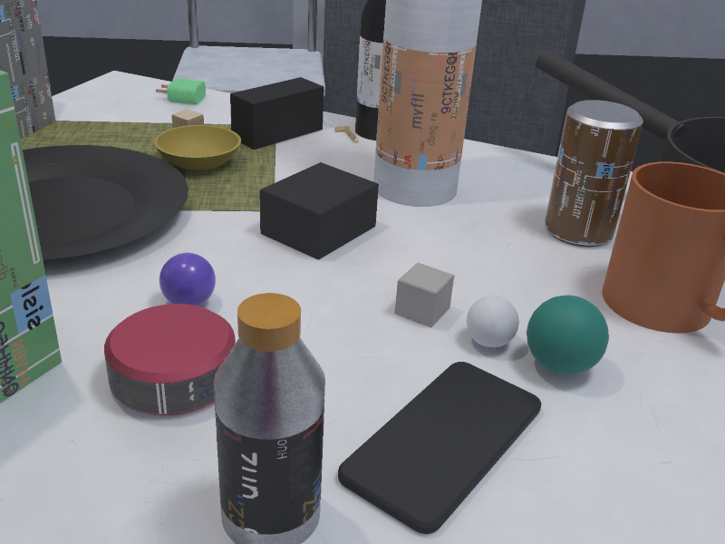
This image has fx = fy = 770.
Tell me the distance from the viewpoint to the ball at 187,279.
about 58 cm

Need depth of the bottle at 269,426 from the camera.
about 37 cm

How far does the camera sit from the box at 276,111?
about 87 cm

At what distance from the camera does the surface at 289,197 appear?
about 68 cm

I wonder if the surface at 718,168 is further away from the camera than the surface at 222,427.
yes

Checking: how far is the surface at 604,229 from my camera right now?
about 71 cm

